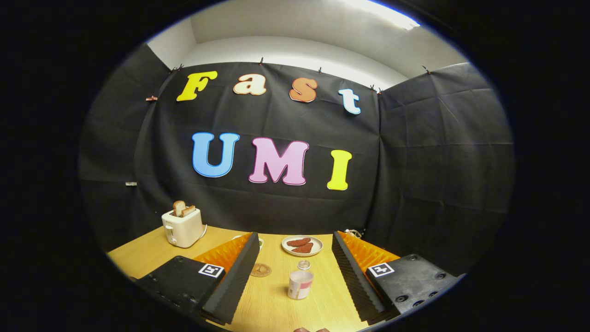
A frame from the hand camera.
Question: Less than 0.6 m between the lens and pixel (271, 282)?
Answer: Yep.

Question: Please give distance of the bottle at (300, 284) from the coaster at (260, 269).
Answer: 0.213 m.

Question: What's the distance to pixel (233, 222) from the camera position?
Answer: 0.809 m.

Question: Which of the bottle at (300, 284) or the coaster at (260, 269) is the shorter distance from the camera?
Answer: The bottle.

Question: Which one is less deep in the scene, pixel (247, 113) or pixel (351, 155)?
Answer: Pixel (247, 113).

